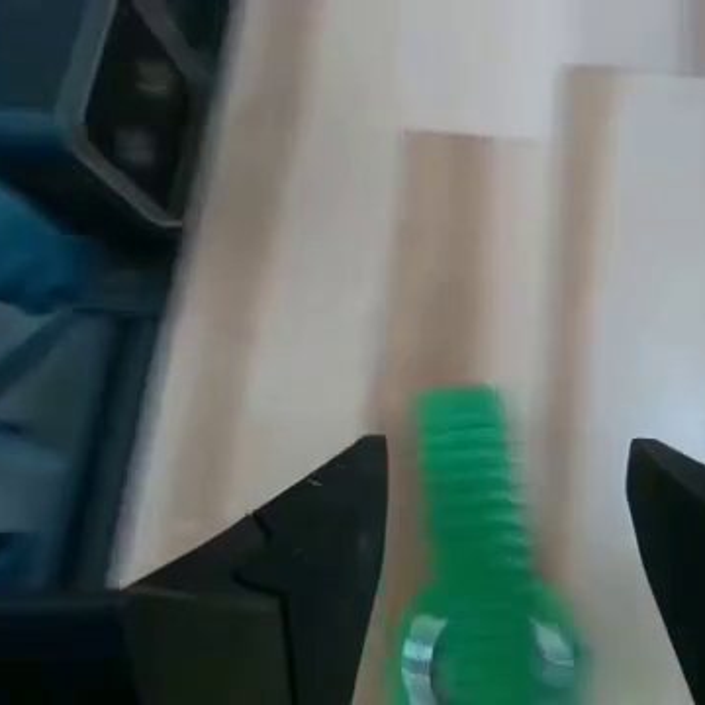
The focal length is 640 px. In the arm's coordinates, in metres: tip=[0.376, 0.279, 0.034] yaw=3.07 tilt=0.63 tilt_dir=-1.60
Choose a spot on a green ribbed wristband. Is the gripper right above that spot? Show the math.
Green ribbed wristband: at (480, 553)
Spot straight below the gripper: (500, 478)
Offset right in the picture ≈ -0.004 m
Offset up in the picture ≈ -0.015 m
Picture right, in the arm's axes = (cos(yaw), sin(yaw)) = (cos(3.07), sin(3.07)) = (-0.997, 0.072)
Picture up, in the arm's axes = (-sin(yaw), cos(yaw)) = (-0.072, -0.997)
Move = offset right × picture right + offset up × picture up = -0.004 × (-0.997, 0.072) + (-0.015) × (-0.072, -0.997) = (0.005, 0.015) m
Goal = tip + move = (0.376, 0.279) + (0.005, 0.015) = (0.381, 0.294) m
Distance to move = √(0.005² + 0.015²) = 0.016 m
Lined up (within 0.02 m)? 0.016 < 0.02, so yes
